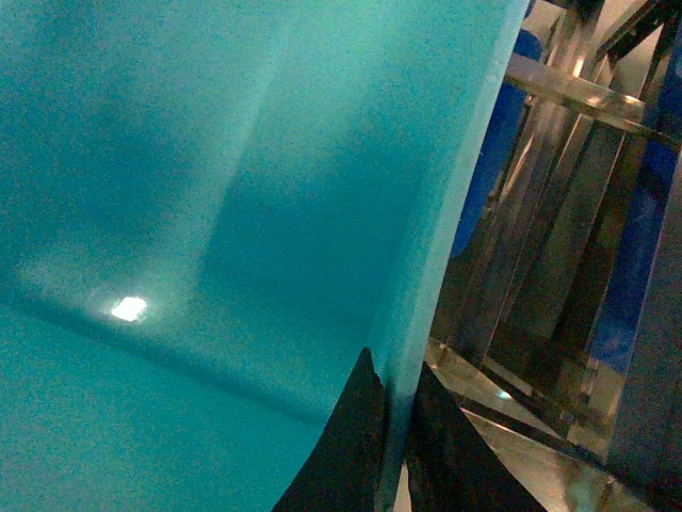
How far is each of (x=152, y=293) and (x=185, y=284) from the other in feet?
0.053

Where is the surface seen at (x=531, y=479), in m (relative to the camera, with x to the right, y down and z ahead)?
(0.084, 0.101, 0.196)

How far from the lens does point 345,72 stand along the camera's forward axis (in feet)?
0.647

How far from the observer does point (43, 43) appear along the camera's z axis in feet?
0.661

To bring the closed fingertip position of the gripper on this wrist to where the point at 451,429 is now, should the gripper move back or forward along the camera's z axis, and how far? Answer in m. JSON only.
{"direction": "back", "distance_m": 0.027}

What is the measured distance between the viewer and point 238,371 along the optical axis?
7.30 inches

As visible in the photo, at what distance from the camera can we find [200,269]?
195mm

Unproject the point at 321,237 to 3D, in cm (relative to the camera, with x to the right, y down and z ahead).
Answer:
(-1.3, -1.2, 19.1)

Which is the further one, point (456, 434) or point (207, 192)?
point (207, 192)

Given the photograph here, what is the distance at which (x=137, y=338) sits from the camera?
0.627 ft

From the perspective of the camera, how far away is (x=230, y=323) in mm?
190

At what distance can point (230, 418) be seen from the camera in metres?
0.173

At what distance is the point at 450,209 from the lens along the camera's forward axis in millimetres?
83

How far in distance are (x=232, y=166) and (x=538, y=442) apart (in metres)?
0.193

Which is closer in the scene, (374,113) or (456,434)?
(456,434)

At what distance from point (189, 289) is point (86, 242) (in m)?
0.055

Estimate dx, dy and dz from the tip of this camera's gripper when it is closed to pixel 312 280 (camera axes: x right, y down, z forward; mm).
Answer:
(-25, -15, 89)

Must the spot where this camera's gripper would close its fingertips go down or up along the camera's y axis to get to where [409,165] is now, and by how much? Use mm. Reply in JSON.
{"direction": "up", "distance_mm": 66}

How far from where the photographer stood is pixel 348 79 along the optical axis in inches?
7.75

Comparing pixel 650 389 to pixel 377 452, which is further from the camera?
pixel 650 389

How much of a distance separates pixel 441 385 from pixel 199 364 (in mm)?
135

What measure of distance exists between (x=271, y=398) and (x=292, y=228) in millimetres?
75

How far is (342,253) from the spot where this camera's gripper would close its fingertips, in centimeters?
9.3

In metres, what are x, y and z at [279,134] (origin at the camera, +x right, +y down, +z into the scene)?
(-0.033, -0.060, 0.198)

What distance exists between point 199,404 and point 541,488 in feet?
0.523
